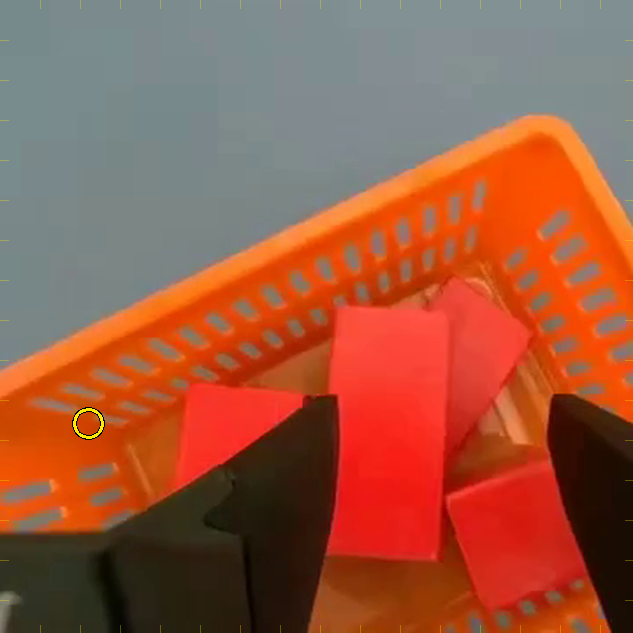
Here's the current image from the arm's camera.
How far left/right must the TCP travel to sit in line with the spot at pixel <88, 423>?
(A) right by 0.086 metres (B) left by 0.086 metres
B

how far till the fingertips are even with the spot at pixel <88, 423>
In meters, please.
0.029 metres.

